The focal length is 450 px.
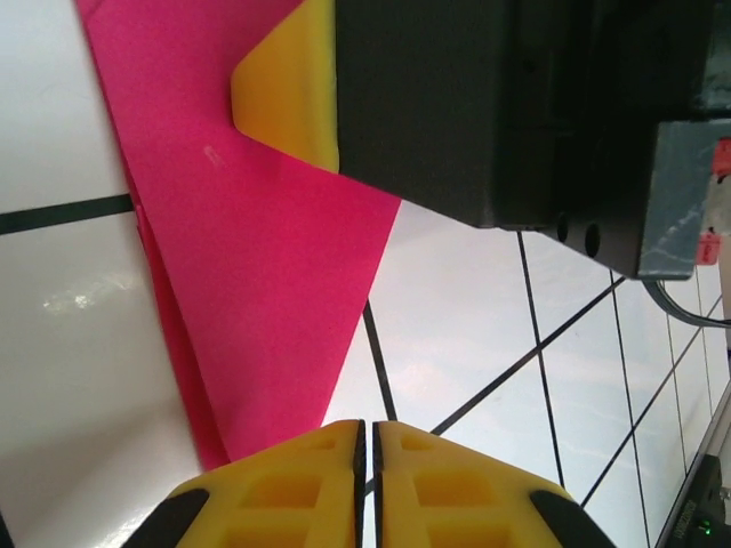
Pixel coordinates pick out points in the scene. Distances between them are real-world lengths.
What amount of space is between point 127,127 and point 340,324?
0.08m

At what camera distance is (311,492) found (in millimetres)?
70

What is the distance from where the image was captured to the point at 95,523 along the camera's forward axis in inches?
3.70

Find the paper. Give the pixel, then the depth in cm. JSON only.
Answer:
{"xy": [264, 287], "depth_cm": 12.1}

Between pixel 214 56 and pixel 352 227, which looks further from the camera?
pixel 352 227

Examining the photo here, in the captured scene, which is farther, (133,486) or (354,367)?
(354,367)

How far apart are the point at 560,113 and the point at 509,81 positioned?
0.01 metres

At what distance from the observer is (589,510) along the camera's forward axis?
25.2cm

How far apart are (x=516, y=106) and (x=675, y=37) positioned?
0.086 ft

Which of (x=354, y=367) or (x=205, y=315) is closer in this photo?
(x=205, y=315)

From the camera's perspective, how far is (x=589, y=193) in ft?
0.27

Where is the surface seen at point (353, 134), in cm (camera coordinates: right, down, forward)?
(-0.2, -2.9, 9.0)

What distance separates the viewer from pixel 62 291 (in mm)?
91

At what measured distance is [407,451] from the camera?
7.5 cm

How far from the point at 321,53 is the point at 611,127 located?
0.05 m

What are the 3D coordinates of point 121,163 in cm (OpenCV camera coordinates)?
(-5.3, -2.5, 9.9)

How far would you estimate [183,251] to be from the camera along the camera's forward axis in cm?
10.7

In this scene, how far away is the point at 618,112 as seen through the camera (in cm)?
7.4
